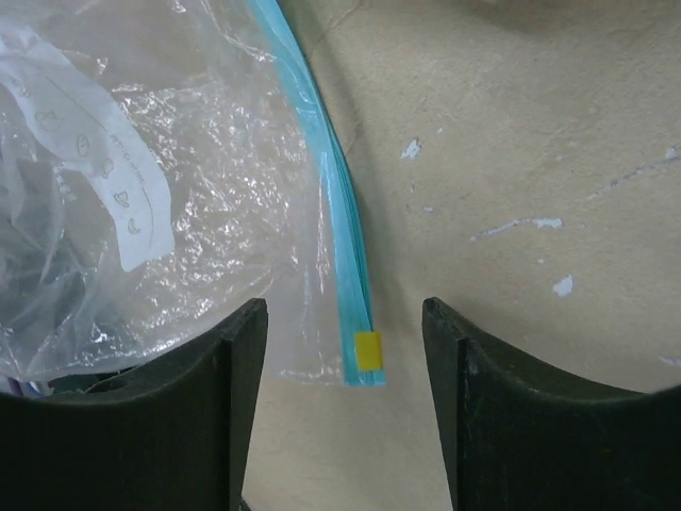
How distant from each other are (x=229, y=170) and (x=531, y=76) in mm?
140

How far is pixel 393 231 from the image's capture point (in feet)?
0.547

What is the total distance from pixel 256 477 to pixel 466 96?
0.766ft

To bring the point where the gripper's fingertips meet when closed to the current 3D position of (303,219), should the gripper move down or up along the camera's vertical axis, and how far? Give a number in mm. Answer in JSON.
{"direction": "up", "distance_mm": 34}

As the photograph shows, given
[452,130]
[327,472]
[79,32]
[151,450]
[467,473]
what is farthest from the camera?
[79,32]

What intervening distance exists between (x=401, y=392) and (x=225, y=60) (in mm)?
171

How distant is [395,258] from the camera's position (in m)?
0.169

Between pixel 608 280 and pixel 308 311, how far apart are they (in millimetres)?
123

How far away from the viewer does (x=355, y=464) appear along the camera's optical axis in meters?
0.203

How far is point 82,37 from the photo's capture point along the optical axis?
0.243 m

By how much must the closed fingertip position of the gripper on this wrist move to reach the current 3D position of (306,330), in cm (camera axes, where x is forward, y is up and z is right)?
(5.2, -1.8, -1.8)

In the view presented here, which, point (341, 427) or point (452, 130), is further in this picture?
point (341, 427)

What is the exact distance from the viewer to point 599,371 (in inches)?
5.41

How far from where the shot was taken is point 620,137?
12.2cm

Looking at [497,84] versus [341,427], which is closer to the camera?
[497,84]

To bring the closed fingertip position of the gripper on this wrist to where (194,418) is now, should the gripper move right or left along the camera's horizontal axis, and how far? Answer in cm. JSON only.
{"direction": "left", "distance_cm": 2.7}

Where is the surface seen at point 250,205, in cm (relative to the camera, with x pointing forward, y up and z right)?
(20.4, 2.7, -4.7)

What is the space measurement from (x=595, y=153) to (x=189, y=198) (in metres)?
0.187

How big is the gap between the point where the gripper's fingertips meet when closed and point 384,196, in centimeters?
4.7

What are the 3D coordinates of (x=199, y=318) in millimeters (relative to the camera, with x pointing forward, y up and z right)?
(238, -33, -84)

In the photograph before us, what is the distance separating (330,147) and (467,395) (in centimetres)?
11.0

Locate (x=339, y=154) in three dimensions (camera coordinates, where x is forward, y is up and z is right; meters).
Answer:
(0.167, 0.042, -0.003)

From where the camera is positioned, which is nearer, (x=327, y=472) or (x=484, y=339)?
(x=484, y=339)

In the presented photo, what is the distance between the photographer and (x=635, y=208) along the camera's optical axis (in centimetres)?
12.3

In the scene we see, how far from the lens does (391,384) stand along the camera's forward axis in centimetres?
18.3

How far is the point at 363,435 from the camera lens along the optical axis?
197mm

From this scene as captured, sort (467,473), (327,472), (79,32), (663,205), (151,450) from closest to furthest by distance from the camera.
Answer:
(151,450) → (467,473) → (663,205) → (327,472) → (79,32)
